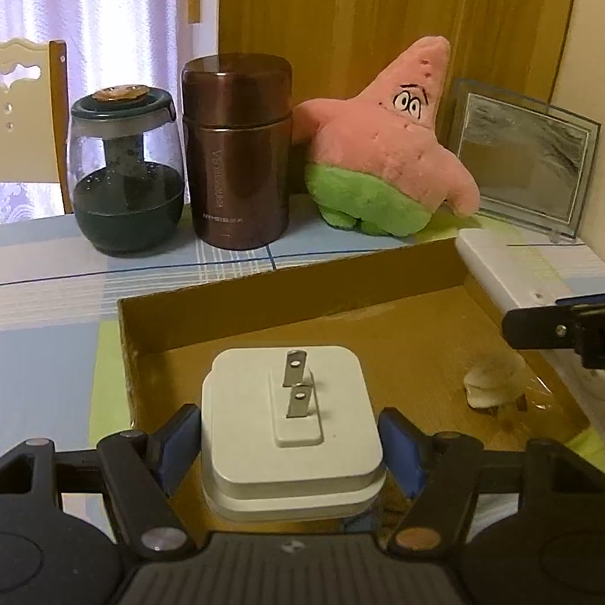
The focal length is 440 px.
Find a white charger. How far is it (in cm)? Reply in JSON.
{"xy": [292, 444], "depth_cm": 12.3}
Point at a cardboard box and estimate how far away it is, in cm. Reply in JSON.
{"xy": [418, 321], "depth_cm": 38.8}
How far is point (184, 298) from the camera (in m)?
0.316
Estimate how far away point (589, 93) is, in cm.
45.8
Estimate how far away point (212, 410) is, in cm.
13.1
